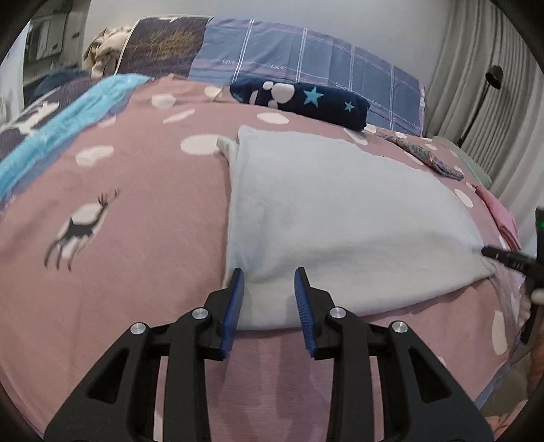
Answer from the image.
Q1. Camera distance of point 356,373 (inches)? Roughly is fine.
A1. About 2 inches from the camera.

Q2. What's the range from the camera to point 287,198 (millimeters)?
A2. Point 287,198 sits about 190 millimeters away.

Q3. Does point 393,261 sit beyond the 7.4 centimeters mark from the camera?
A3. Yep.

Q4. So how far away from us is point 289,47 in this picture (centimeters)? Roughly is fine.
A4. Its depth is about 83 centimeters.

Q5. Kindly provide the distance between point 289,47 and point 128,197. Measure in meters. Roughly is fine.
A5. About 1.14 meters.

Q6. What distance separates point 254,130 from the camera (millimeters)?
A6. I'd estimate 299 millimeters.

